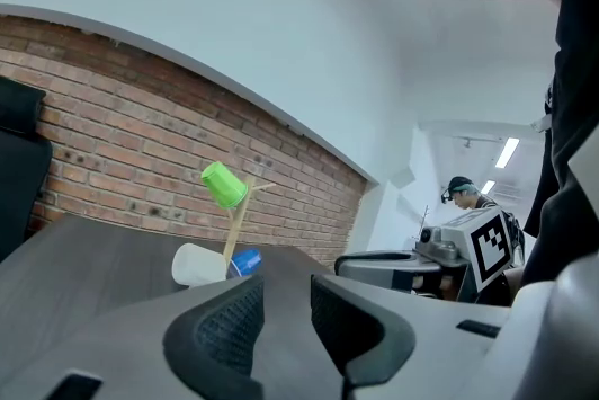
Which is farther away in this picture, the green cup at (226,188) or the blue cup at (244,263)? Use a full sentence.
Of the green cup at (226,188) and the blue cup at (244,263), the one sitting further away is the blue cup.
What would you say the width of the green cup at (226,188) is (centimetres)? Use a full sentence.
The green cup at (226,188) has a width of 5.5 centimetres.
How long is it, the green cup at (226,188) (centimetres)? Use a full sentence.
Physically, the green cup at (226,188) is about 9.2 centimetres in length.
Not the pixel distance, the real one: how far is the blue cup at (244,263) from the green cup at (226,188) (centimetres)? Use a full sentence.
The estimated distance from the green cup at (226,188) to the blue cup at (244,263) is 20.4 centimetres.
